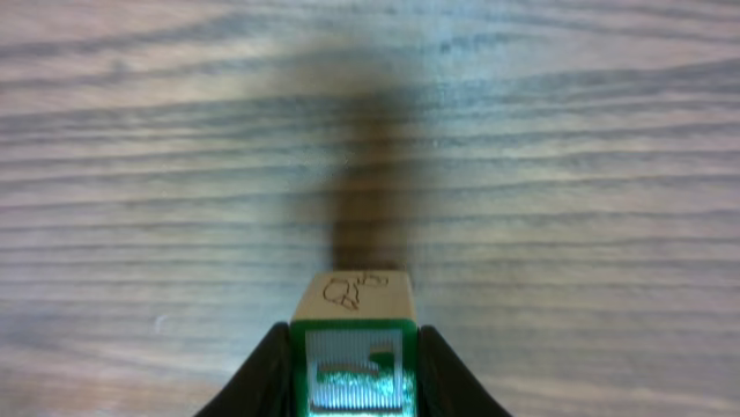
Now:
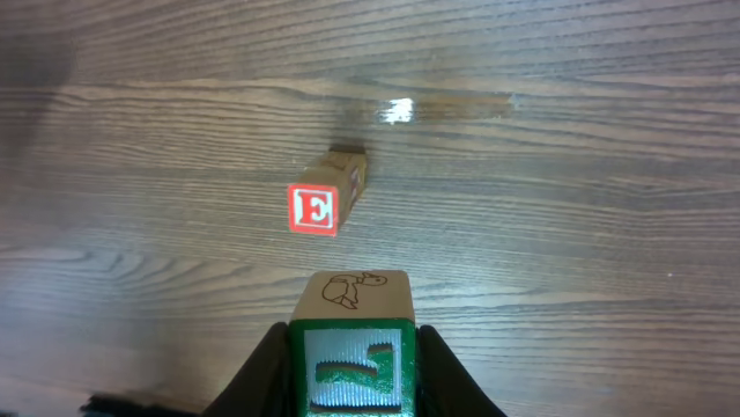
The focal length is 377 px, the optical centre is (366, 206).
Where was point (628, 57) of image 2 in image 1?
[493, 350]
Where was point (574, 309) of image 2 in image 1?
out of view
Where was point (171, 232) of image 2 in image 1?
out of view
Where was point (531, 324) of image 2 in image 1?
out of view
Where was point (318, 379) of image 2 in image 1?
moved
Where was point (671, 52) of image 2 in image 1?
[557, 349]
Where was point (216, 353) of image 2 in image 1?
out of view
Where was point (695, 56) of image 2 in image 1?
[592, 358]
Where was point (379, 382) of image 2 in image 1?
moved
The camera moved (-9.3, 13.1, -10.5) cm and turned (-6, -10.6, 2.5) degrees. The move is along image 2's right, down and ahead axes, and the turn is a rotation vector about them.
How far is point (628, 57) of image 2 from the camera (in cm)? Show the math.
Match in image 1: (493, 350)
Lens distortion: small
With the camera's turn undone = (493, 350) rotated by (6, 10.6, -2.5) degrees = (577, 309)
Disparity in y = 309 − 57 = 252 px
Pixels from centre = 309 − 206 = 103 px
Depth = (focal length × move down − pixels from centre × move ahead) ÷ disparity = (377 × 13.1 − 103 × (-10.5)) ÷ 252 = (4938.7 − (-1081.5)) ÷ 252 = 6020.2 ÷ 252 = 23.9 cm
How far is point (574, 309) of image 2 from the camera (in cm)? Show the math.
Match in image 1: out of view, so can't triangulate
Estimated depth ≈ 30.2 cm
